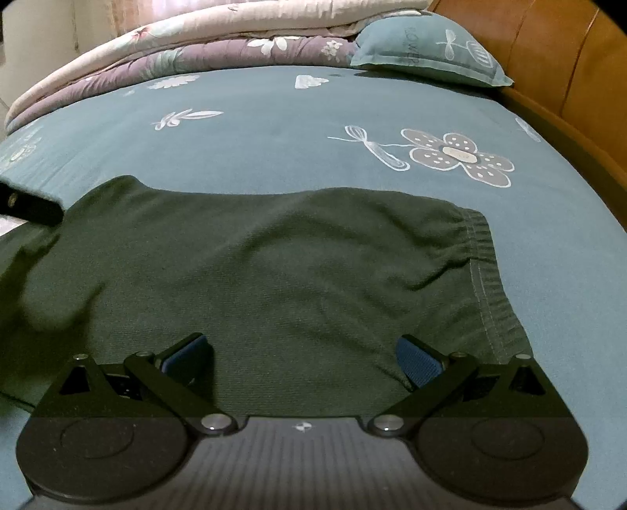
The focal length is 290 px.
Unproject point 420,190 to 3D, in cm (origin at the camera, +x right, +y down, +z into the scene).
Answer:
(10.7, -7.5, 24.9)

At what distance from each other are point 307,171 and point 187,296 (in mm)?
166

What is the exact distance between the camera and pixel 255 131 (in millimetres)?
332

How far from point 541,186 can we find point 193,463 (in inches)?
17.14

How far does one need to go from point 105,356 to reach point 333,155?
27.1 centimetres

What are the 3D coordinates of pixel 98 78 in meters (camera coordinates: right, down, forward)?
(-0.743, -0.690, 0.672)

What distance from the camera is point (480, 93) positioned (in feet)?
1.962

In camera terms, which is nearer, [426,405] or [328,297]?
[426,405]

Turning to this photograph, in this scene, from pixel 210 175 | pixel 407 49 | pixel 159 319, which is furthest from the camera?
pixel 407 49

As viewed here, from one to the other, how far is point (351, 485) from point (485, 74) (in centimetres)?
86.9

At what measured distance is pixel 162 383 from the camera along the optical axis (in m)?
0.071

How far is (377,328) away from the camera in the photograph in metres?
0.147

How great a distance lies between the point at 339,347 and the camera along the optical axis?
14.2 centimetres

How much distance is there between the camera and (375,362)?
0.137 m

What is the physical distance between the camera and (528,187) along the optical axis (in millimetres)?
273

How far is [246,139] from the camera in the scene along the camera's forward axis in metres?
0.316

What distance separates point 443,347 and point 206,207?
183mm

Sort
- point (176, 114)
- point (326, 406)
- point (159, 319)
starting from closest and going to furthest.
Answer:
point (326, 406), point (159, 319), point (176, 114)

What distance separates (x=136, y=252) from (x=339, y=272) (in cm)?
14.1

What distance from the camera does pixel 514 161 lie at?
319 millimetres

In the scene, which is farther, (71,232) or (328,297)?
(71,232)

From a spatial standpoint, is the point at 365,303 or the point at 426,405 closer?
the point at 426,405

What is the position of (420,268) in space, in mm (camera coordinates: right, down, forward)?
(68, -1, 164)
